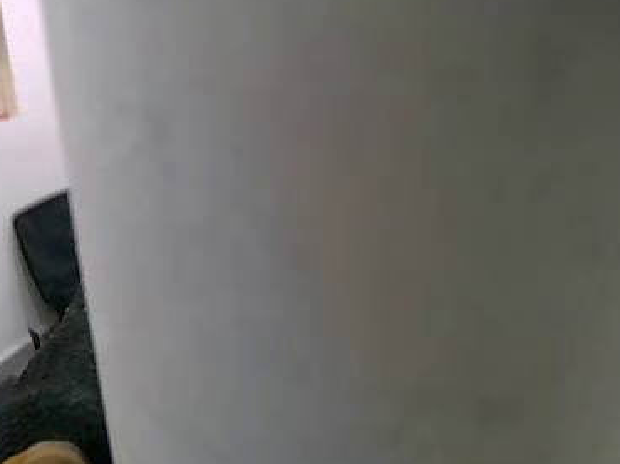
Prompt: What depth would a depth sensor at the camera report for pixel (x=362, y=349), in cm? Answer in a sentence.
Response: Pixel (x=362, y=349) sits about 5.3 centimeters away.

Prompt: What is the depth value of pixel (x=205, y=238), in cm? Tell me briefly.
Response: 5.2 centimeters.

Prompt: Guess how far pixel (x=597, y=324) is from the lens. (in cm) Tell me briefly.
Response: About 5.4 centimeters from the camera.

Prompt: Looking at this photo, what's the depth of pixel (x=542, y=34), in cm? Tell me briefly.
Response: 4.3 centimeters from the camera.

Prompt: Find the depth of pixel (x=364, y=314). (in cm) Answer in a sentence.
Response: It's about 5.2 centimeters away.

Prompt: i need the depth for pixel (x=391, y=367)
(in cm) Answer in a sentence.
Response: It's 5.4 centimeters away.

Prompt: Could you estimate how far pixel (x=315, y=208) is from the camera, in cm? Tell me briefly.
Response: 4.9 centimeters from the camera.

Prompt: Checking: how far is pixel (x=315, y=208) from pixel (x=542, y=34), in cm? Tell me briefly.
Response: ~1.9 centimeters

